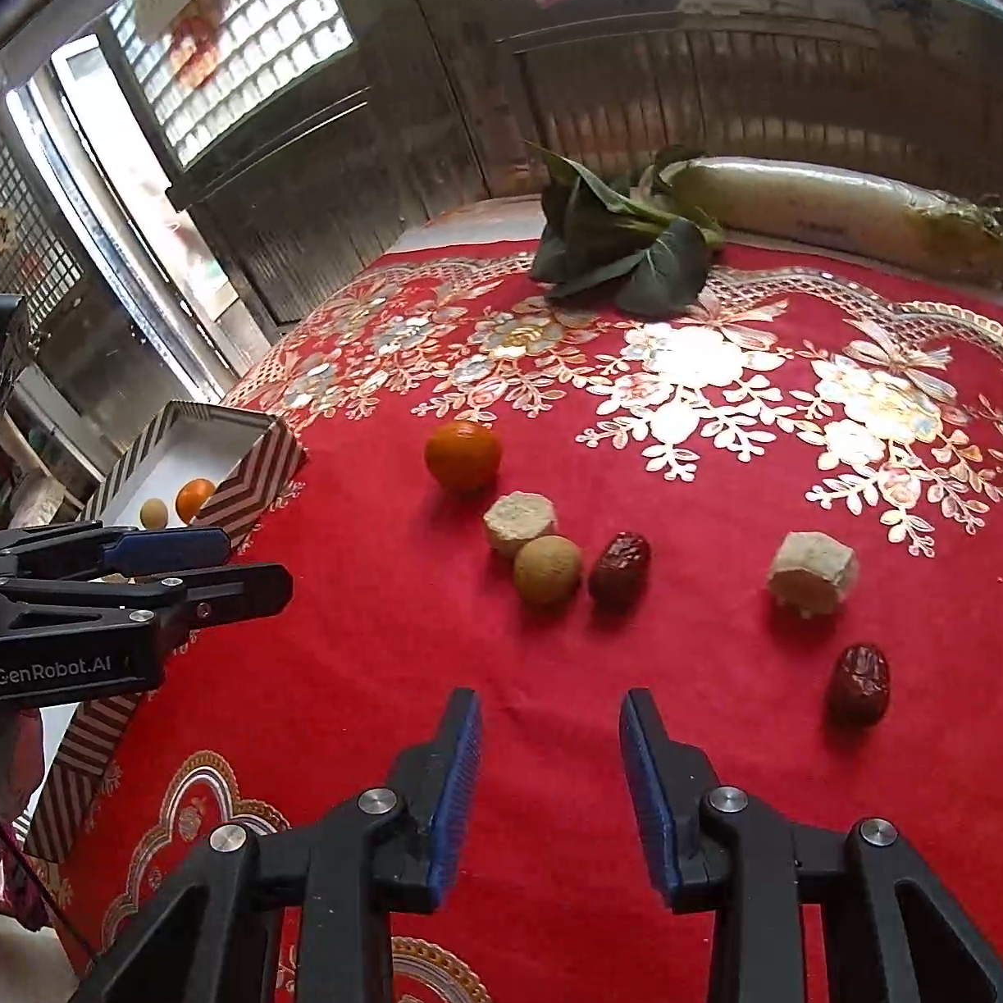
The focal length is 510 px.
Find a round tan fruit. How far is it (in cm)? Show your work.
Pixel: (549, 571)
Opposite edges: (512, 574), (582, 574)
Span in the image = 582 - 512 = 70 px
True span: about 2.5 cm
Depth = focal length * true span / span in the image = 510 * 2.5 / 70 = 18.2 cm
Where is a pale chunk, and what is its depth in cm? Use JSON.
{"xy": [520, 522], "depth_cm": 19.6}
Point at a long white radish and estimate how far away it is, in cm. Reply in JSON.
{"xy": [842, 212], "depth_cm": 24.4}
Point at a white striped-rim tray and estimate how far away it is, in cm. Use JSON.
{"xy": [253, 475], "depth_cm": 25.5}
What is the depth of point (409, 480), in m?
0.248
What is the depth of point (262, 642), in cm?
21.8
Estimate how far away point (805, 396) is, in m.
0.212
